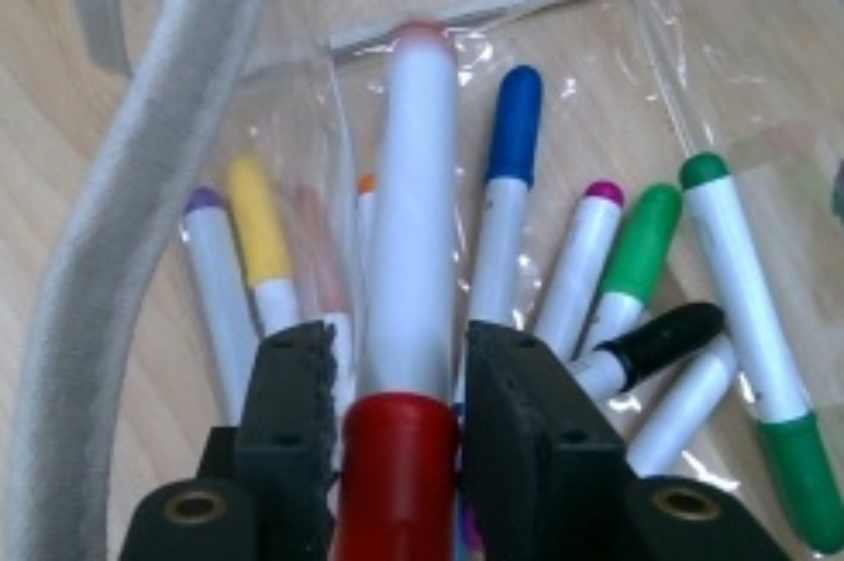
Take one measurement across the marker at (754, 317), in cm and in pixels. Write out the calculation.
Actual span ≈ 13.3 cm
Edge pixels: (704, 157), (827, 551)
Span in pixels = √((827 - 704)² + (551 - 157)²) = 413 px
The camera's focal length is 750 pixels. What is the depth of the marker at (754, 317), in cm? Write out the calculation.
Depth = focal length × actual span / span in pixels = 750 × 13.3 / 413 = 24.2 cm
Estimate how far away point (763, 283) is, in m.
0.24
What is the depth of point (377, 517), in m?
0.09
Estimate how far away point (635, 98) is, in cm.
28.5
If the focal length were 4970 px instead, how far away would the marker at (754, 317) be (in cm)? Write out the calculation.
Depth = focal length × actual span / span in pixels = 4970 × 13.3 / 413 = 160.1 cm
